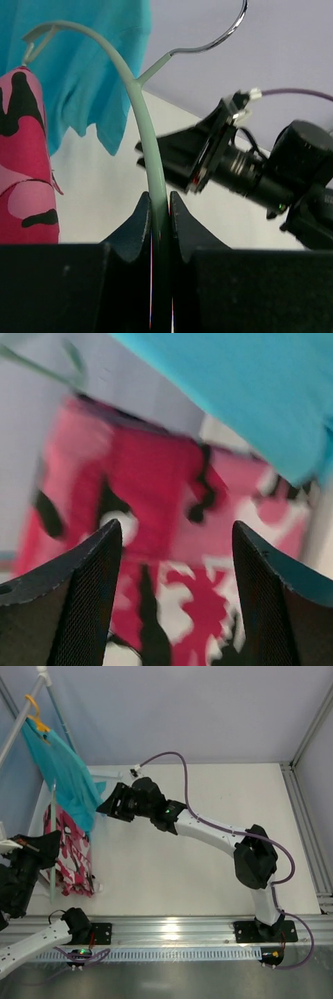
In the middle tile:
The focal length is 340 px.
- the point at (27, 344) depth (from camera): 42.9 centimeters
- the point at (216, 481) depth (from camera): 28.0 centimeters
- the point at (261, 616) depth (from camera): 9.3 centimeters
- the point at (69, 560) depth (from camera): 10.0 centimeters
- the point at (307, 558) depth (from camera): 35.8 centimeters
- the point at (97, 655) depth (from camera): 10.6 centimeters
